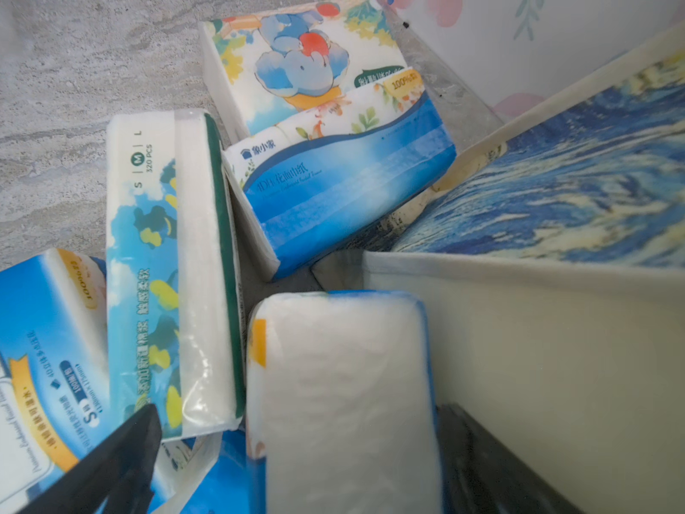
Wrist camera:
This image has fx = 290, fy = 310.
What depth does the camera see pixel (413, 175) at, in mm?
Around 176 millimeters.
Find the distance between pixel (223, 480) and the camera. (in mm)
Around 142 millimeters.
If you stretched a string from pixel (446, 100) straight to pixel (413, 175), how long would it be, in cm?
Around 20.1 centimeters.
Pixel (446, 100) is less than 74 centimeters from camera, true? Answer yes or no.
Yes.
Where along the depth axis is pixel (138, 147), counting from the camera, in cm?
Around 13.0 centimeters.
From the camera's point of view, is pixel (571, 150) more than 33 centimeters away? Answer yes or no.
No.
